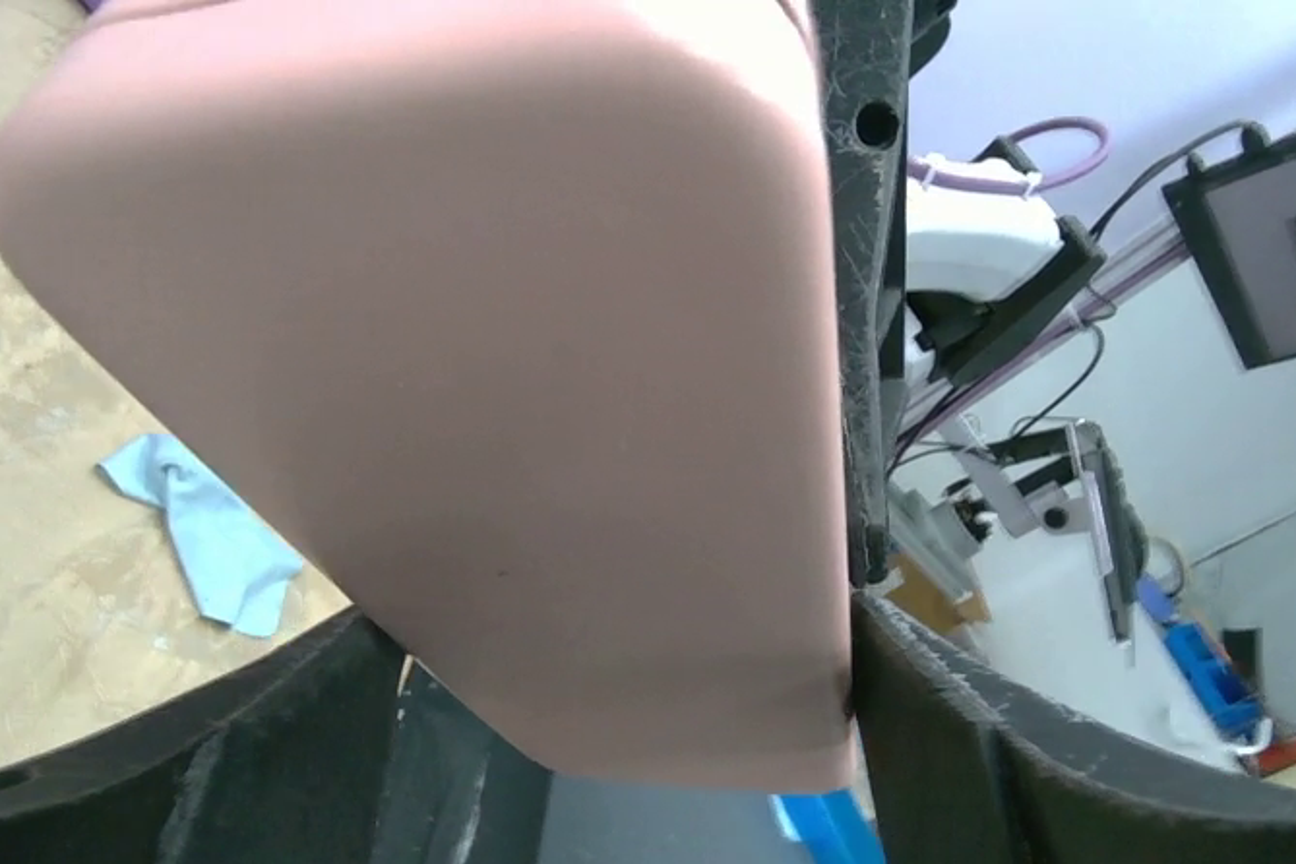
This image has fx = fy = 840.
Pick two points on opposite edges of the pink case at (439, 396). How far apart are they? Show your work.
Physical size: about 6.7 cm
Opposite edges: (136, 396), (839, 396)
Apparent size = 839 - 136 = 703 px
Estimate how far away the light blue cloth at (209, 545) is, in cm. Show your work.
Physical size: about 11.8 cm
Opposite edges: (115, 453), (280, 614)
Apparent size = sqrt((280 - 115)^2 + (614 - 453)^2) = 231 px
Depth = focal length * physical size / apparent size = 840 * 11.8 / 231 = 42.9 cm
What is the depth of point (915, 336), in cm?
51.6
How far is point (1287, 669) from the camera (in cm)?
248.6
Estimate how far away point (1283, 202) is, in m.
0.623
